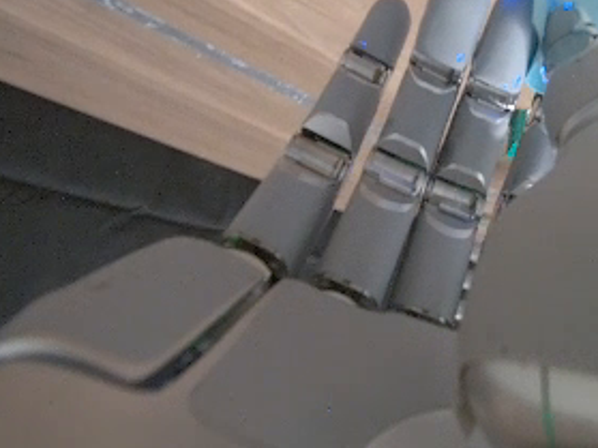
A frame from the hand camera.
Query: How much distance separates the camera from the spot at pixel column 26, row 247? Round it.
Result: Somewhere near 59 cm.
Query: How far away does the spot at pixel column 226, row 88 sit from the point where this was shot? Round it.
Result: Its depth is about 45 cm.
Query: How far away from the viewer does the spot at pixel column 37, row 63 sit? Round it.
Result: Maybe 52 cm.
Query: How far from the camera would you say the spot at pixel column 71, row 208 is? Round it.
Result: I'd estimate 60 cm.
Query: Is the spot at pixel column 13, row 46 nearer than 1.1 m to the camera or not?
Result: Yes.
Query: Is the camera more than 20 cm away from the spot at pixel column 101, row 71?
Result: Yes.
